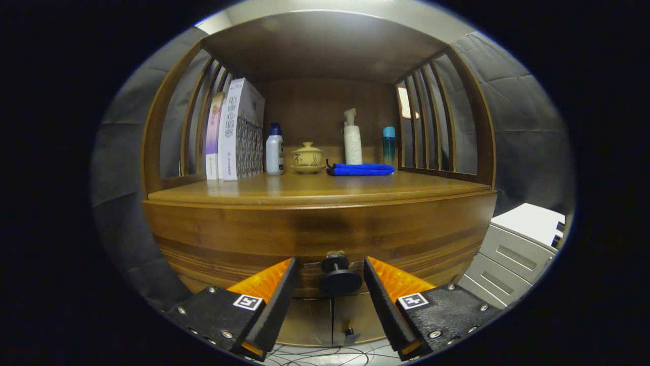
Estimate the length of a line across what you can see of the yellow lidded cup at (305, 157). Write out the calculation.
Physical size: about 6.8 cm
Endpoints: (292, 157), (322, 157)
Size in the image = 322 - 292 = 30 px
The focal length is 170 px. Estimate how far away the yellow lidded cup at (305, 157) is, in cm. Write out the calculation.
Depth = focal length * physical size / size in the image = 170 * 6.8 / 30 = 38.5 cm
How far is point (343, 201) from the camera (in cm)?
15.5
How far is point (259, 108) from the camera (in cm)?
35.7
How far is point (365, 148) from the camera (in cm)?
48.5
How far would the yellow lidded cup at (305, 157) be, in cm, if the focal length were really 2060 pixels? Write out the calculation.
Depth = focal length * physical size / size in the image = 2060 * 6.8 / 30 = 466.9 cm
